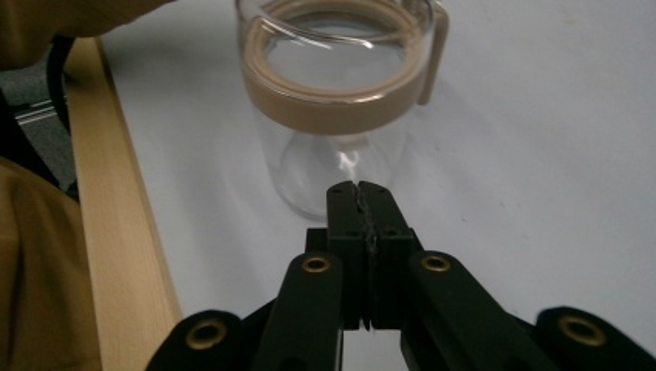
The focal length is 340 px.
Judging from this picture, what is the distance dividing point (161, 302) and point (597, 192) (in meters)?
0.260

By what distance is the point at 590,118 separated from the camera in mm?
240

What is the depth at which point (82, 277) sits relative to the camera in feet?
0.649

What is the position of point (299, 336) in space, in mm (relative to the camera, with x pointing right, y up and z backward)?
(-4, -23, -51)

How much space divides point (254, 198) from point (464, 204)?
12.6cm

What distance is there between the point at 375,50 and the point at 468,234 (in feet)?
0.385

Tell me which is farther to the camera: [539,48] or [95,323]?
[539,48]

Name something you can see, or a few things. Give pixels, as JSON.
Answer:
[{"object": "glass wall", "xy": [341, 93]}]

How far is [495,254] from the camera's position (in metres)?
0.184

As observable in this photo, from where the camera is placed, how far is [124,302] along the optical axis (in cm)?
17.2

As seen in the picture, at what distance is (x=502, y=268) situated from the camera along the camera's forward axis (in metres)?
0.180

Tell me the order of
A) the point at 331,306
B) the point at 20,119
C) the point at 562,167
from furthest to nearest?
the point at 20,119, the point at 562,167, the point at 331,306

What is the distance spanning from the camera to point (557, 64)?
272mm

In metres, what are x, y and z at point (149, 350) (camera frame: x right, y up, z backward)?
(-0.085, -0.079, -0.159)

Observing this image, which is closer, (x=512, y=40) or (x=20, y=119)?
(x=512, y=40)

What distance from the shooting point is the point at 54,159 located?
1.003 m

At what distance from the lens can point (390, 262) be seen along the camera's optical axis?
0.076 m
